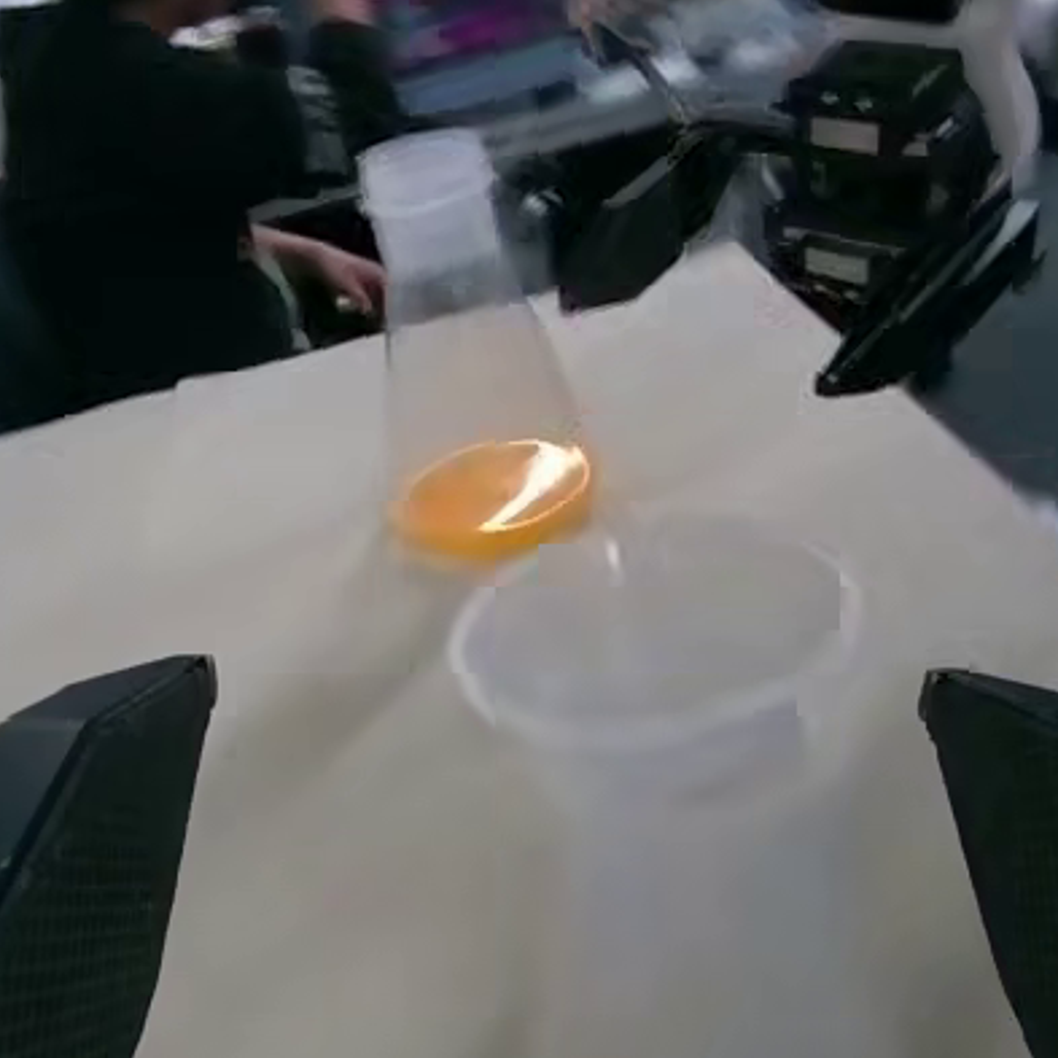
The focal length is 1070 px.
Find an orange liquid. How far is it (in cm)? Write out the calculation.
Pixel: (488, 491)
Endpoints: (399, 500), (588, 500)
Size in pixels = 588 - 399 = 189 px
Real size ≈ 8.8 cm
Distance from the camera = focal length * real size / size in pixels = 1070 * 8.8 / 189 = 49.8 cm
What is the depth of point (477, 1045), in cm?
27.9
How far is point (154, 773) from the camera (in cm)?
8.3
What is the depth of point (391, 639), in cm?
44.4
